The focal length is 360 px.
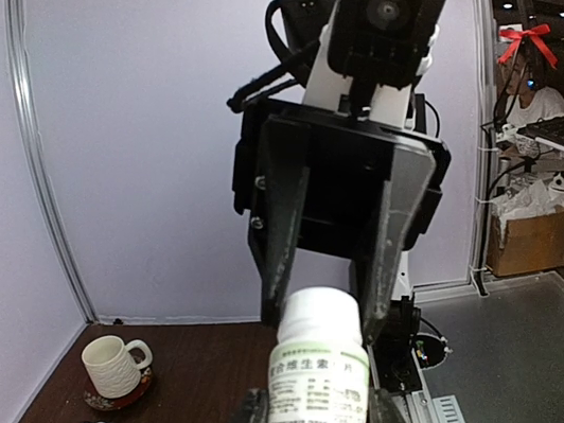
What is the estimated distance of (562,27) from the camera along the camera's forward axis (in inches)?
105.75

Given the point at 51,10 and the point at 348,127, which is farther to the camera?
the point at 51,10

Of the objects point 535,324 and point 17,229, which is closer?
point 535,324

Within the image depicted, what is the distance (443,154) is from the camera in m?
0.15

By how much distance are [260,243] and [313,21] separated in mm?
133

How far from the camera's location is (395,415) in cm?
7.3

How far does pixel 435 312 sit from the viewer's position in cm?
69.7

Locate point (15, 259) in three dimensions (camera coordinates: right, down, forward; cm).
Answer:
(-61.0, 10.1, 65.7)

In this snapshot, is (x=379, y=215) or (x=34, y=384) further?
(x=34, y=384)

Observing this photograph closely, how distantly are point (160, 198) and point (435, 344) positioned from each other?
25.40 inches

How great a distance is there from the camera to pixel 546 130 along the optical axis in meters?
0.50

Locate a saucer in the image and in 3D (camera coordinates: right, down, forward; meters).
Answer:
[121,401], at (-0.307, 0.347, 0.557)

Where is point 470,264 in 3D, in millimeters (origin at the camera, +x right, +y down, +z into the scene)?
(447, 125, 763)

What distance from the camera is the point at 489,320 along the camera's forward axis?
24.85 inches

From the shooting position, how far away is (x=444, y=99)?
0.64m

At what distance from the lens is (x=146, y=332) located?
780 millimetres

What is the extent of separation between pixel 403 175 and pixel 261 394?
93 mm

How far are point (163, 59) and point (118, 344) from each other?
0.57m
